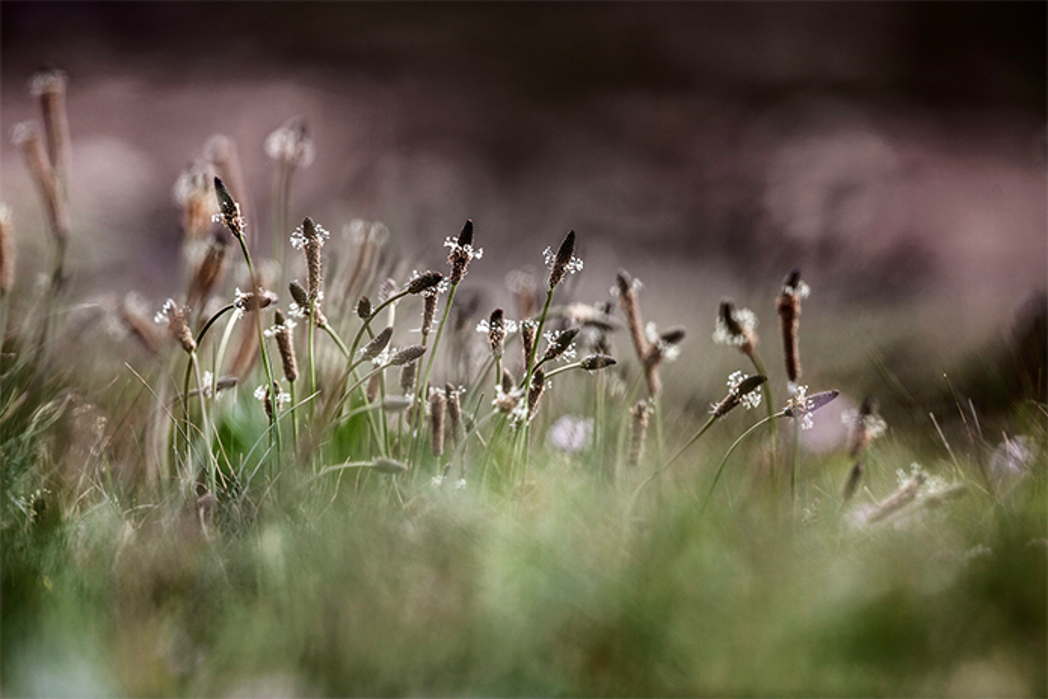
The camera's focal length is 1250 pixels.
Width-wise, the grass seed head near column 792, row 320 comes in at 0.005 meters.
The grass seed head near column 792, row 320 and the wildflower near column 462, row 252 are 0.085 meters apart.
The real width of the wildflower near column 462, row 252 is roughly 0.010 meters.
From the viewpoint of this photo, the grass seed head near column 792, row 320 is 0.308 meters away.
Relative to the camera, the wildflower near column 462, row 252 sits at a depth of 0.322 meters.
